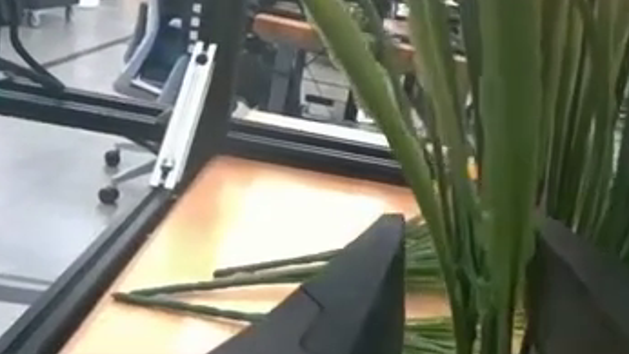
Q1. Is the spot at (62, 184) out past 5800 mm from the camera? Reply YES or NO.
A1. NO

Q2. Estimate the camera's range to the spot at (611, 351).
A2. 68 mm

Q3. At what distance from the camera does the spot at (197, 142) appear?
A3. 571 mm

